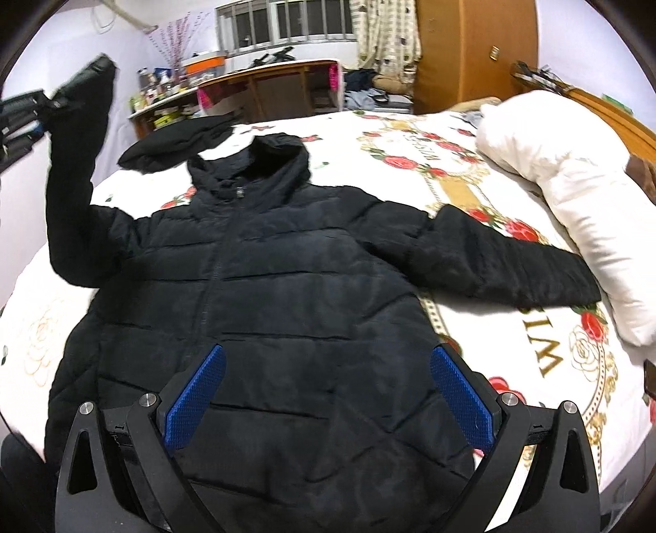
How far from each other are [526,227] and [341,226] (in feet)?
1.332

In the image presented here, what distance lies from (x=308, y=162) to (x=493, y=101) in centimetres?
121.0

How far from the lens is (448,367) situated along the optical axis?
93 millimetres

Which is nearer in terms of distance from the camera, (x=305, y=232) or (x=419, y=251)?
(x=419, y=251)

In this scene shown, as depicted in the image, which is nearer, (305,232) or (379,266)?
(379,266)

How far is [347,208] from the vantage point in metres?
0.366

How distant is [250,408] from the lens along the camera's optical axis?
18.6 centimetres

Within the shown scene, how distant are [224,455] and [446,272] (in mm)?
290

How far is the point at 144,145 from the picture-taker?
25.54 inches

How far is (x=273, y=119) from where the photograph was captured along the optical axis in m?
1.505

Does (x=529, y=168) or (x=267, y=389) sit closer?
(x=267, y=389)

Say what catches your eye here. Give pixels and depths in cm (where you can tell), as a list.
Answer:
- white pillow (574, 197)
- black hooded puffer jacket (263, 287): 27.6 cm
- cluttered desk (267, 82): 131.0 cm

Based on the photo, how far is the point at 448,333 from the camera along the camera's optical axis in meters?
0.258

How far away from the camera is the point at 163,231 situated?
0.355 meters

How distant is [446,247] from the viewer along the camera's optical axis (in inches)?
10.95

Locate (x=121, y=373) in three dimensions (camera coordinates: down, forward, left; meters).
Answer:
(0.109, 0.196, 0.230)

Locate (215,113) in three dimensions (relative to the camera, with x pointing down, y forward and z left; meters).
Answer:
(-0.964, 1.171, 0.661)

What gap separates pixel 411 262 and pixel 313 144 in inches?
23.44
